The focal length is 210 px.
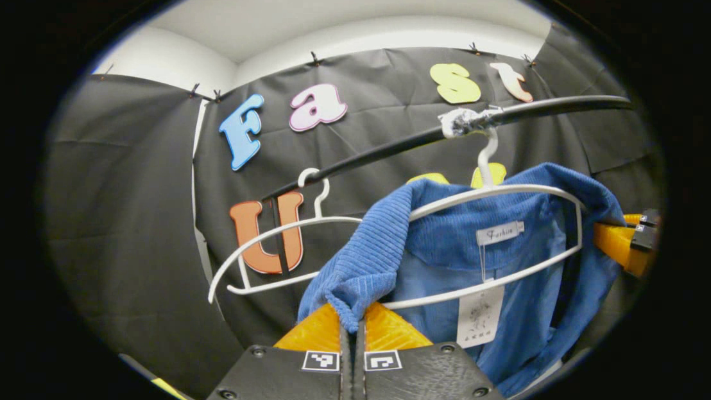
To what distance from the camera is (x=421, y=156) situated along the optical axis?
1.834ft

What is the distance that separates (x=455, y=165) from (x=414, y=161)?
0.126m

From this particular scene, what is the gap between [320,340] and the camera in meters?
0.077

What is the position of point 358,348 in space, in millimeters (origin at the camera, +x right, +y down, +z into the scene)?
(2, 76, 70)

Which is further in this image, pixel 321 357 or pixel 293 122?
pixel 293 122

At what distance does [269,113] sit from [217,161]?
0.967 ft

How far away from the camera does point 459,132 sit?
156mm

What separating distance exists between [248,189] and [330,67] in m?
0.627

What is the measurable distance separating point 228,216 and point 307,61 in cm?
80.0

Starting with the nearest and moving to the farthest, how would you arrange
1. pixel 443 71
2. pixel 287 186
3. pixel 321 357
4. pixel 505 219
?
pixel 321 357 → pixel 505 219 → pixel 287 186 → pixel 443 71

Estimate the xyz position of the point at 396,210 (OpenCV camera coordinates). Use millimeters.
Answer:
(28, 8, 140)

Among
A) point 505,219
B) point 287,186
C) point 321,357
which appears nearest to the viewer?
point 321,357

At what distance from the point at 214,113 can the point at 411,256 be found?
3.386 feet

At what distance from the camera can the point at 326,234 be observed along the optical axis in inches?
22.87

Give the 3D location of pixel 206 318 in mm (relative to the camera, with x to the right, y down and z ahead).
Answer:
(-554, 494, 486)

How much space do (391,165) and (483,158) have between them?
42.2 centimetres

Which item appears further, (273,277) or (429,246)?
(273,277)

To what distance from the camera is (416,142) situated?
192 millimetres

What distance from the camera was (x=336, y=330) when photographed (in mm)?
87

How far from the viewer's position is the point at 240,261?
0.684 feet

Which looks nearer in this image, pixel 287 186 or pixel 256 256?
pixel 287 186

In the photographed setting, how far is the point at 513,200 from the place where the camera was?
14.4 cm

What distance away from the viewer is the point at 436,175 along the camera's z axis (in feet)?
1.750
